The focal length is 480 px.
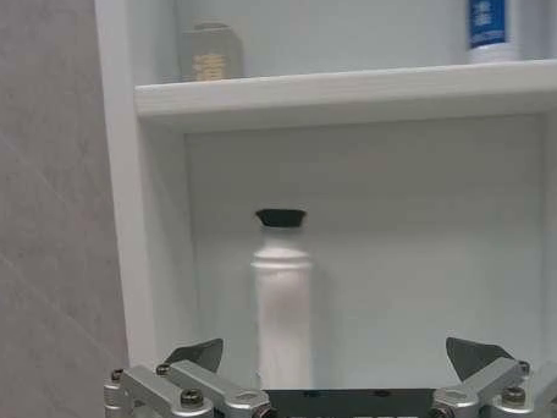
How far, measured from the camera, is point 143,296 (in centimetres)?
28.4

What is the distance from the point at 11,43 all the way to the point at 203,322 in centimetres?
26.5

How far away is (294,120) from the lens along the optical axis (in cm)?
32.6

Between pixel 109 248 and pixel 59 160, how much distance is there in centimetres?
8.1

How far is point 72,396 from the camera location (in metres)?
0.407

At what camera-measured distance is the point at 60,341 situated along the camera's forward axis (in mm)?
406

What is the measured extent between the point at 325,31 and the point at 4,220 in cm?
29.8

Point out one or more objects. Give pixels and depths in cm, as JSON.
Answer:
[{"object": "black cap", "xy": [281, 218], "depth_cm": 30.6}, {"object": "small jar", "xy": [213, 50], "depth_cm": 31.9}, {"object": "blue tube", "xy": [489, 0], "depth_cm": 32.2}]

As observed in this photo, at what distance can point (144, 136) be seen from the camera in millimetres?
294

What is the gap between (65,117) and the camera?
39.6 cm

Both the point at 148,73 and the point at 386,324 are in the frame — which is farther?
the point at 386,324

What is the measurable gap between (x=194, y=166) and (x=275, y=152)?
0.063 meters

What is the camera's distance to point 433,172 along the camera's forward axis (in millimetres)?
361

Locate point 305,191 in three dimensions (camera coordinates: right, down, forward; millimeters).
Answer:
(21, -13, 372)

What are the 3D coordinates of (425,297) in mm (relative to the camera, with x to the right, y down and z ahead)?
(115, 69, 366)

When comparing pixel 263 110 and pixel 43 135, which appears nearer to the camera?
pixel 263 110

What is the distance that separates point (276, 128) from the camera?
1.210ft

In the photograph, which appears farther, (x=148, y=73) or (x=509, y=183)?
(x=509, y=183)
